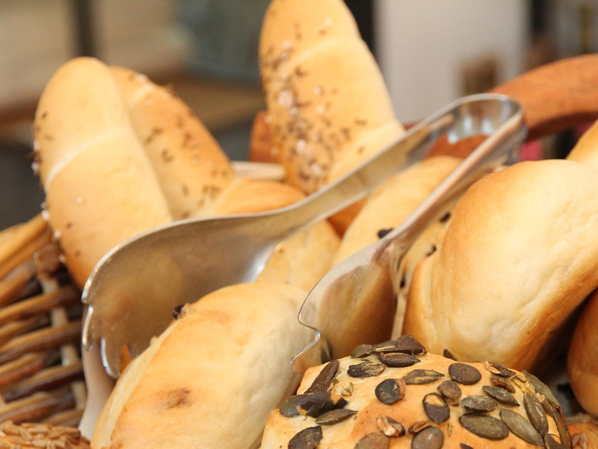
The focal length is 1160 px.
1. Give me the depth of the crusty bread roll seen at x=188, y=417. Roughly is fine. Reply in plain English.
Estimated at 367 millimetres.
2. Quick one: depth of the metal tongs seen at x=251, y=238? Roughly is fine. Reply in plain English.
That's 455 millimetres.
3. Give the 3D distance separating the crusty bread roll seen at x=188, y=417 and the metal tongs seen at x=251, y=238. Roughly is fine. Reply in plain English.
108 millimetres or so.
